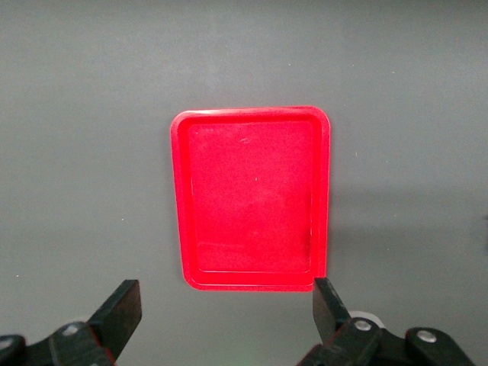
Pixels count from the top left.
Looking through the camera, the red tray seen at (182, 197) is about 530 millimetres away.
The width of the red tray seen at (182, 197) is 269 millimetres.
